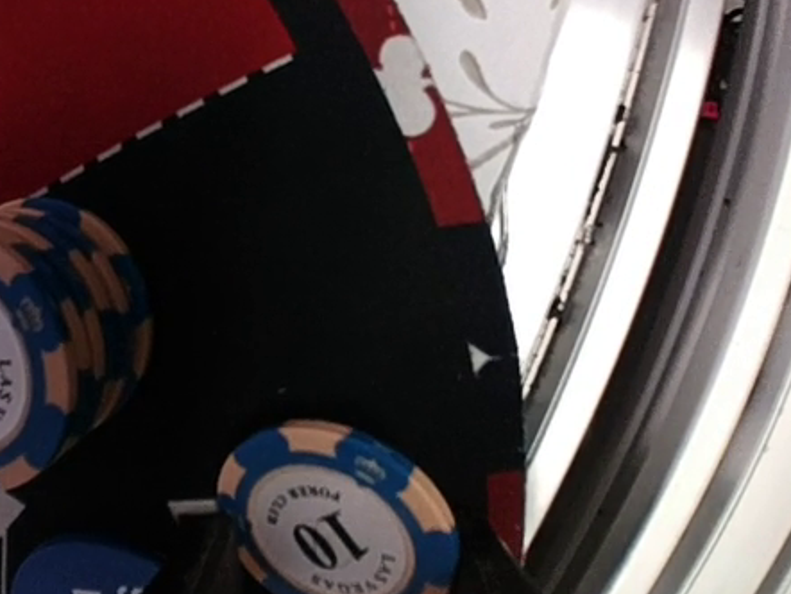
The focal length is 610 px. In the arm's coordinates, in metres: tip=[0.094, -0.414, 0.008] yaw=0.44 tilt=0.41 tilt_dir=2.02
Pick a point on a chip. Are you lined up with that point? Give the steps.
Chip: pixel (348, 532)
Going straight down, the gripper lands at: (342, 542)
Error right in the picture ≈ 0.000 m
Error up in the picture ≈ 0.008 m
Picture right, in the arm's axes = (cos(yaw), sin(yaw)) = (cos(0.44), sin(0.44)) = (0.905, 0.426)
Picture up, in the arm's axes = (-sin(yaw), cos(yaw)) = (-0.426, 0.905)
Move = error right * picture right + error up * picture up = 0.000 * (0.905, 0.426) + 0.008 * (-0.426, 0.905) = (-0.003, 0.007) m
Goal = tip + move = (0.094, -0.414) + (-0.003, 0.007) = (0.091, -0.407) m
Length of the move = sqrt((-0.003)^2 + 0.007^2) = 0.008 m
Lined up (within 0.02 m)? 0.008 < 0.02, so yes
